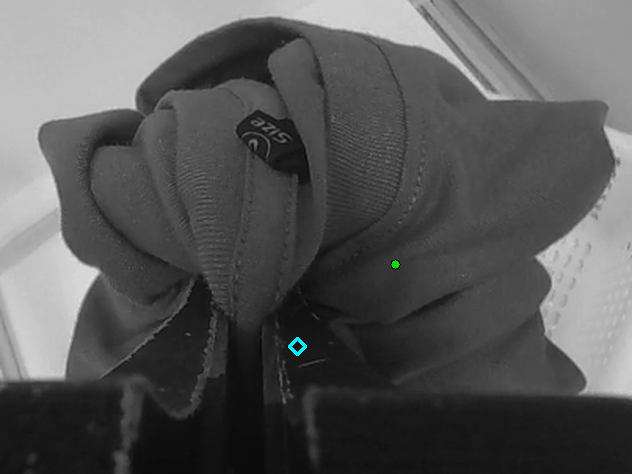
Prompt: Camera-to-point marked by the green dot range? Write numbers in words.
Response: five inches

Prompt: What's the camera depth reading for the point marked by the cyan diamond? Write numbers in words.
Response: four inches

